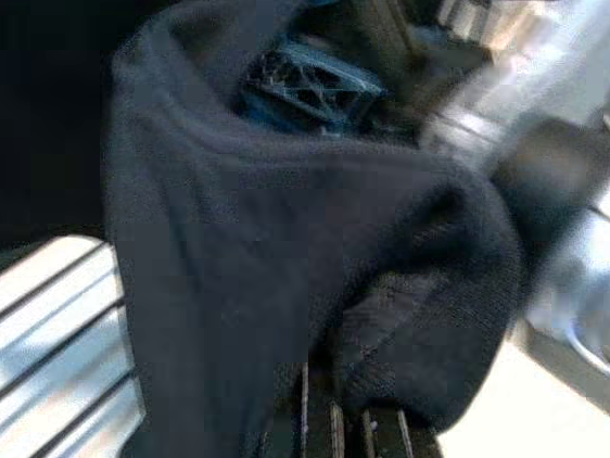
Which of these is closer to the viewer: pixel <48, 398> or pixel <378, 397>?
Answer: pixel <378, 397>
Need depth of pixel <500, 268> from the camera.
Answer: 72 millimetres
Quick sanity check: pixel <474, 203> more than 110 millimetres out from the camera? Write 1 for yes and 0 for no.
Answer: 0
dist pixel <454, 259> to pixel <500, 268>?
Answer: 8 millimetres
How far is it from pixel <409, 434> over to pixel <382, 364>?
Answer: 11 millimetres
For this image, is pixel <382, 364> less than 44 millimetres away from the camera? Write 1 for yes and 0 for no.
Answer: 0
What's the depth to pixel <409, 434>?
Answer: 66 millimetres
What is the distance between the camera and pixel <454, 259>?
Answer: 73 millimetres
